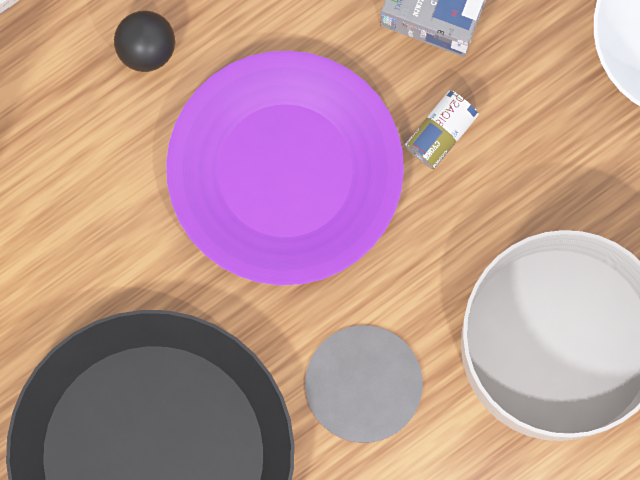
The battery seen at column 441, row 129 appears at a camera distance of 238 cm.
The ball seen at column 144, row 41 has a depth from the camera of 237 cm.
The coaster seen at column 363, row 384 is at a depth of 238 cm.
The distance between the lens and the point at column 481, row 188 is 240 cm.
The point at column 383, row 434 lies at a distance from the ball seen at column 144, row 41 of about 39 cm.
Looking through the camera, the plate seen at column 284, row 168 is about 240 cm away.
